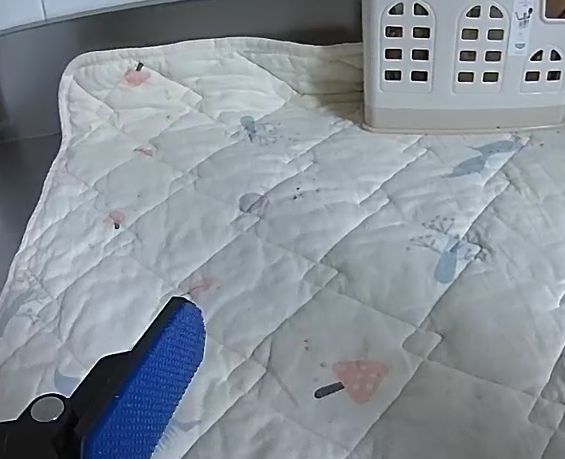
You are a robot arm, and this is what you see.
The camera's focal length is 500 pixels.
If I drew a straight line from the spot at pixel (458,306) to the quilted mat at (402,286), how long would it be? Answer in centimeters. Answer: 3.5 centimeters
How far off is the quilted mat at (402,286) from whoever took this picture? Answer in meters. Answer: 0.284 meters
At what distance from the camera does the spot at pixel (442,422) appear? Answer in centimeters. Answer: 21.4 centimeters
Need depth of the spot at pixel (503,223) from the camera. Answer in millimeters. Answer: 312 millimeters
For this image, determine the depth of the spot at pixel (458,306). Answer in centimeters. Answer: 26.6 centimeters
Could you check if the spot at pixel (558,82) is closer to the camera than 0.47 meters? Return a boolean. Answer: true
